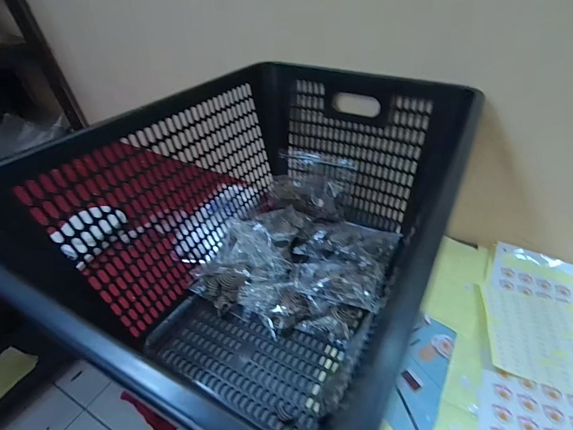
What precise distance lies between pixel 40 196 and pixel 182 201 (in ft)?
0.651

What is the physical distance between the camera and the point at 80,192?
40.5cm

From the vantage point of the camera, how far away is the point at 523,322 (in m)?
0.475

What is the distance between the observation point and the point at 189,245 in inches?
22.37

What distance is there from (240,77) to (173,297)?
0.420 m

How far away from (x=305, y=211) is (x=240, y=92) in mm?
279

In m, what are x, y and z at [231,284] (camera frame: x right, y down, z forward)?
(-0.096, 0.122, 0.545)

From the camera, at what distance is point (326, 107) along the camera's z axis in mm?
616

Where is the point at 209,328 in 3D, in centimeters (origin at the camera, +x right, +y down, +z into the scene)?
(-12.8, 19.0, 52.3)

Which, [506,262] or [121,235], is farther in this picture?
[506,262]

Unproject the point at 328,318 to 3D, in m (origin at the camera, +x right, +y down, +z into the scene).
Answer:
(0.071, 0.172, 0.500)

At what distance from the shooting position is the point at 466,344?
452 mm

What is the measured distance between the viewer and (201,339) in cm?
50.7

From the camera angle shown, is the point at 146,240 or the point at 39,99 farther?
the point at 39,99

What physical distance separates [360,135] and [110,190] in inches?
17.24

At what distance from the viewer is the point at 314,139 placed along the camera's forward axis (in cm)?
66.8

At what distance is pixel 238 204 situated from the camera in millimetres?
658

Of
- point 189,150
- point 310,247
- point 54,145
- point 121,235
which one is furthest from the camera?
point 310,247

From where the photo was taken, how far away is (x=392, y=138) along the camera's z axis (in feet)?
1.861

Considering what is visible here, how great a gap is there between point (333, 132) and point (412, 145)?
0.537ft

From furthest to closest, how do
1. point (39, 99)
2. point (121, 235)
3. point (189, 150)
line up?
1. point (39, 99)
2. point (189, 150)
3. point (121, 235)

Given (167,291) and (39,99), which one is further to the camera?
(39,99)

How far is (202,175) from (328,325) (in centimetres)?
34.3
